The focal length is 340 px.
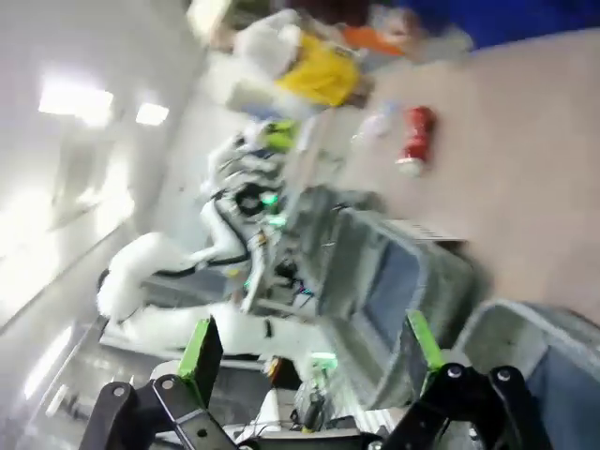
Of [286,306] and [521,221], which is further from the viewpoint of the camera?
[286,306]

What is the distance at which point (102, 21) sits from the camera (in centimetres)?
199.5

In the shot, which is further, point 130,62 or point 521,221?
point 130,62

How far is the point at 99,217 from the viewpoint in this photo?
3226 mm

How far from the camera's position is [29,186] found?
1.821 metres

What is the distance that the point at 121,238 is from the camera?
4.061 meters

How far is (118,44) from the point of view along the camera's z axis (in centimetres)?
241.6

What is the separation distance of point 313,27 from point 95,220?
279.0cm

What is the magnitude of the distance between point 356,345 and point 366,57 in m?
4.132

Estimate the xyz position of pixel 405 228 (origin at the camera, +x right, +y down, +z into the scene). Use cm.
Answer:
(14.6, -0.5, 46.5)

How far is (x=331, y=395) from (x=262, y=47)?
7.060ft

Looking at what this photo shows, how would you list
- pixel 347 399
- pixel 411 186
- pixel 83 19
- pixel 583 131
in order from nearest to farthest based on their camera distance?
pixel 583 131 → pixel 411 186 → pixel 347 399 → pixel 83 19

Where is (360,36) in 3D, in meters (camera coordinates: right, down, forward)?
(0.415, -1.372, 2.099)

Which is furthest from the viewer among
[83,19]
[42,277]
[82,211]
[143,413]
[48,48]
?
[82,211]

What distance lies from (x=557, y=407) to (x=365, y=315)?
419mm

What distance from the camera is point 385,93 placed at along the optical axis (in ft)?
2.894

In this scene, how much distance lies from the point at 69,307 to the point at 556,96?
3782 mm

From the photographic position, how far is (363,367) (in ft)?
1.600

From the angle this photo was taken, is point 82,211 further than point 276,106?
No

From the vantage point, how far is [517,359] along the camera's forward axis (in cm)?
26.9

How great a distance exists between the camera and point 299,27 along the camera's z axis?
228.1 cm

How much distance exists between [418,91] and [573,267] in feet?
1.817

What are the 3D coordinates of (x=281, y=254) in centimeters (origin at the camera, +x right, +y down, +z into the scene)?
(-14.4, 16.7, 250.5)
